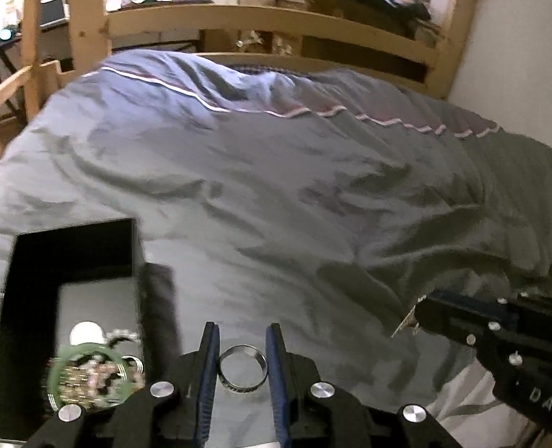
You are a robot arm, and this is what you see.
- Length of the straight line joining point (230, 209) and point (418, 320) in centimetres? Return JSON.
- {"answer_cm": 21.0}
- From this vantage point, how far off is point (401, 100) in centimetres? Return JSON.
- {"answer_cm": 60.6}
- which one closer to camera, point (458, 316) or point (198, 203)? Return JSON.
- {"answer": "point (458, 316)"}
